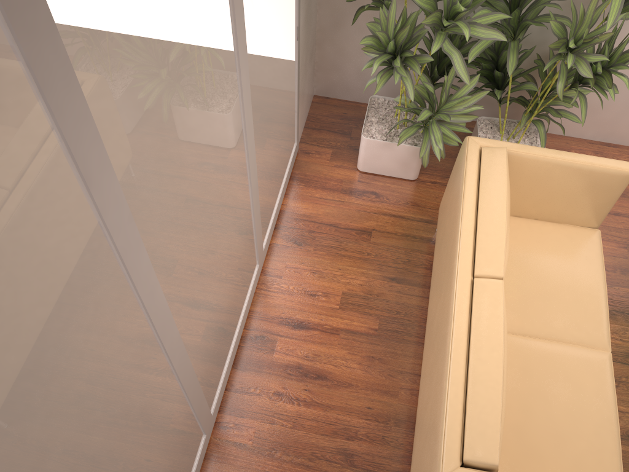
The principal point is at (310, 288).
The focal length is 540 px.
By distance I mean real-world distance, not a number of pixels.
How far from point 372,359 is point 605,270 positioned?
161 cm

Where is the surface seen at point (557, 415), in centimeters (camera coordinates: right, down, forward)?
(110, 57, 243)

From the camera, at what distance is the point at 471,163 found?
270 cm

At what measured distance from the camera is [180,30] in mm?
1440

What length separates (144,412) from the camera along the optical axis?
1.72m

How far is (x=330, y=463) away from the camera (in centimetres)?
271

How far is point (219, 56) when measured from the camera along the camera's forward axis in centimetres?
179

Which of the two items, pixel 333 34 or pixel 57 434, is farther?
pixel 333 34

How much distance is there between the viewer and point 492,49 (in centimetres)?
328

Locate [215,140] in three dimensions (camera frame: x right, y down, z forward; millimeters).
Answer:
(-337, -524, 1917)

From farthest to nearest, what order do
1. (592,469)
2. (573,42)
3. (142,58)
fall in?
(573,42), (592,469), (142,58)

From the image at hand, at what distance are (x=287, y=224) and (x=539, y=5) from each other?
5.95 feet

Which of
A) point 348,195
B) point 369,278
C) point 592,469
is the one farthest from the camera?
point 348,195

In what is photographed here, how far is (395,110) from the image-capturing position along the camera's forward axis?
3.63 metres

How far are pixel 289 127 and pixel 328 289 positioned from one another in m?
1.02

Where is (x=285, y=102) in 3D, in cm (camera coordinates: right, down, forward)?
(-14, -105, 306)

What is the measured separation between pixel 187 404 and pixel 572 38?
237 cm

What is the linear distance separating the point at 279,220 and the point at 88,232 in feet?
7.74

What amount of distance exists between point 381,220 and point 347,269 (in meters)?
0.45

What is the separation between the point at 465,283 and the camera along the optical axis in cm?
233

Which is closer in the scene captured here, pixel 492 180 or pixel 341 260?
pixel 492 180

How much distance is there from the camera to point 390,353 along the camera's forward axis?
3.03m
